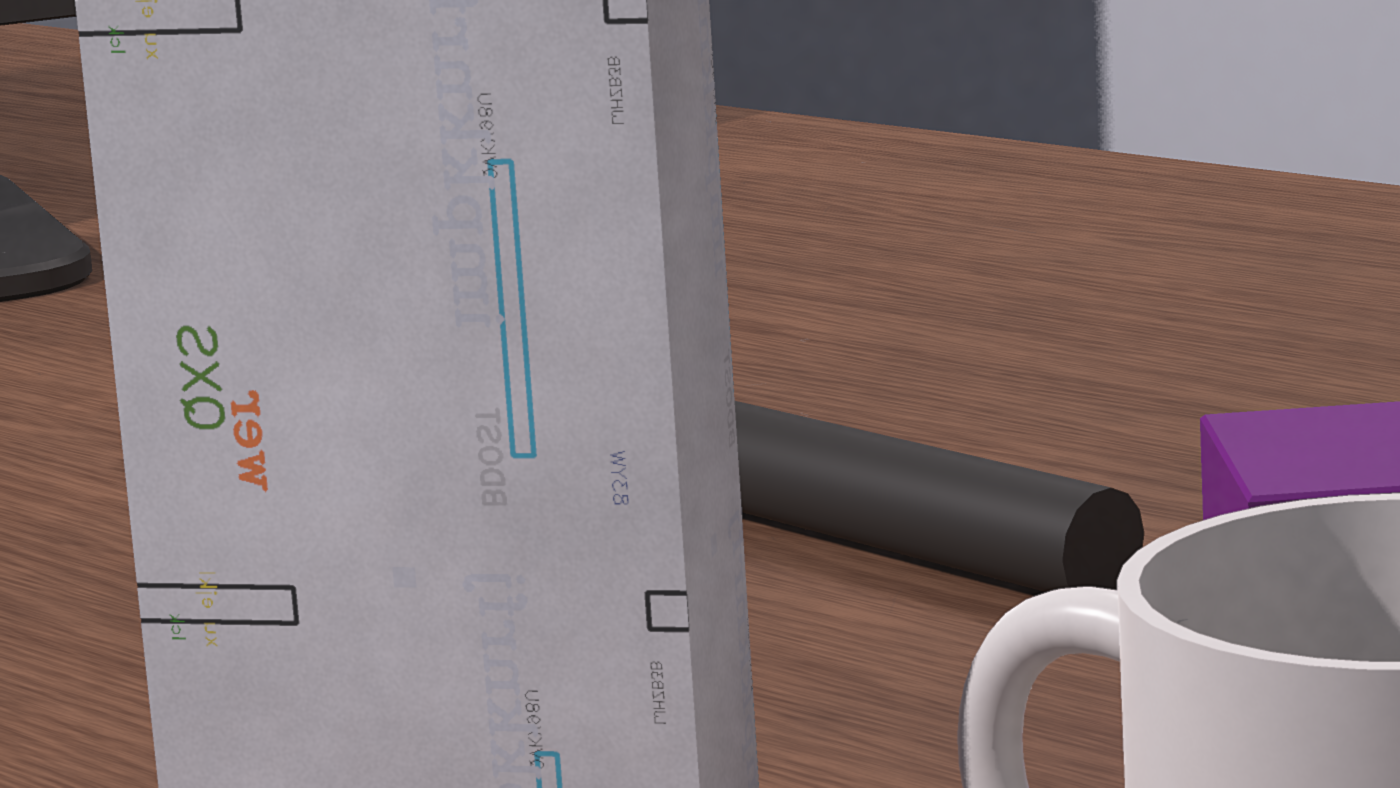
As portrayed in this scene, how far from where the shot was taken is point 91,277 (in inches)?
46.25

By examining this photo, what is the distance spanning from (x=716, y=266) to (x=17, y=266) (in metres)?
0.596

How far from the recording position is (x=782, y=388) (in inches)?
39.11

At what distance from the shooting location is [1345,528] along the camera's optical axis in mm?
575

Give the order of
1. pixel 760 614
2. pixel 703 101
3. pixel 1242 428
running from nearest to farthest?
pixel 703 101
pixel 1242 428
pixel 760 614

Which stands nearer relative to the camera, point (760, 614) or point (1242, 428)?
point (1242, 428)

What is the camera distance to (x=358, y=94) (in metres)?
0.565

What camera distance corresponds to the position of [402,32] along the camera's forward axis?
0.561 meters

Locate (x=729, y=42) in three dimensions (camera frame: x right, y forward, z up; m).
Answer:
(0.013, 1.638, 0.150)

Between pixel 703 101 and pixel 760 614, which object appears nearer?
pixel 703 101

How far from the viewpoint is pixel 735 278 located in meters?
1.118

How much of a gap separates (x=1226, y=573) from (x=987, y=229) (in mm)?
595

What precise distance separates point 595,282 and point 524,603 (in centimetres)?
5.2

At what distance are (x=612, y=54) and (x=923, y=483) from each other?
0.286 meters

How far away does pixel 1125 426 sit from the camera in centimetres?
93.7

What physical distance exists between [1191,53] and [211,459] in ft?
3.039

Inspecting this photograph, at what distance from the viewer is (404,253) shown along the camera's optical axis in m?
0.570

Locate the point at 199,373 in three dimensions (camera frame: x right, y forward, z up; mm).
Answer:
(-76, 583, 3)

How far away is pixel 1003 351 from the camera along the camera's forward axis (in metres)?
1.016

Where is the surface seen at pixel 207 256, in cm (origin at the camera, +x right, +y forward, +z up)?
(-7.4, 57.8, 2.1)

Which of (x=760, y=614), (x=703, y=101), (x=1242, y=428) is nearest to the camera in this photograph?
(x=703, y=101)

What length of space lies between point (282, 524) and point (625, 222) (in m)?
0.074
